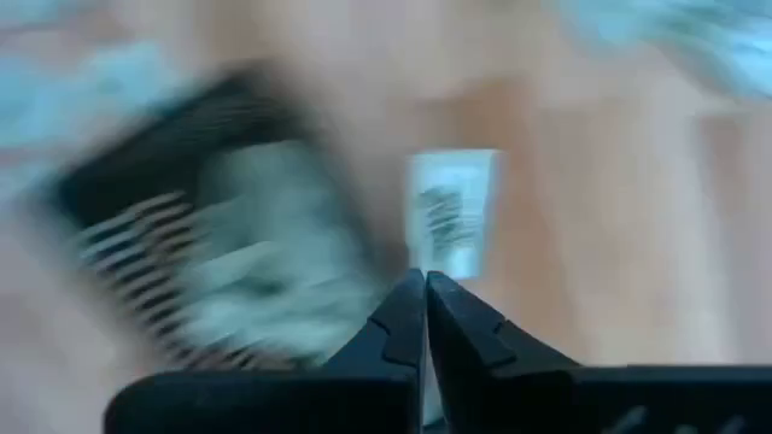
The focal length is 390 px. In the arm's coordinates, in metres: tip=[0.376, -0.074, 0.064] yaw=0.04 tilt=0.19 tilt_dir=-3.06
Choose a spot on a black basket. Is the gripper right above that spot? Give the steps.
Black basket: pixel (127, 197)
Where the gripper would land: (444, 210)
Gap right in the picture ≈ -0.158 m
Gap up in the picture ≈ -0.004 m
Picture right, in the arm's axes = (cos(yaw), sin(yaw)) = (cos(0.04), sin(0.04)) = (0.999, 0.040)
Picture up, in the arm's axes = (-sin(yaw), cos(yaw)) = (-0.040, 0.999)
Move = gap right × picture right + gap up × picture up = -0.158 × (0.999, 0.040) + (-0.004) × (-0.040, 0.999) = (-0.158, -0.010) m
Goal = tip + move = (0.376, -0.074) + (-0.158, -0.010) = (0.218, -0.084) m
Length of the move = √((-0.158)² + (-0.010)²) = 0.158 m
Lined up (within 0.02 m)? 0.158 ≥ 0.02, so no
